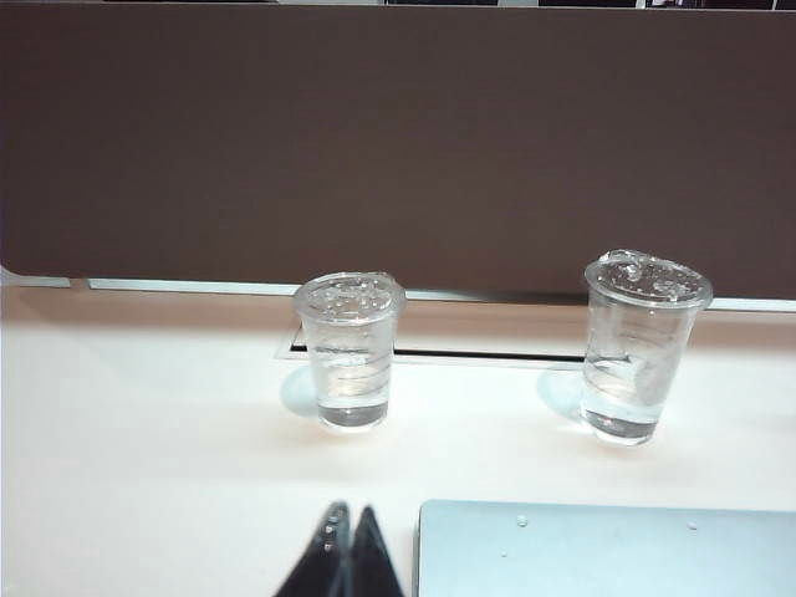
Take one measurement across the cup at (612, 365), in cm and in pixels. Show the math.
Real span ≈ 15.7 cm
Opposite edges: (587, 424), (659, 259)
Span in pixels = sqrt((659 - 587)^2 + (424 - 259)^2) = 180 px
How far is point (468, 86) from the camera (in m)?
0.605
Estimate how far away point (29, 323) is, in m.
0.676
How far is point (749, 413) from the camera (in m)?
0.536
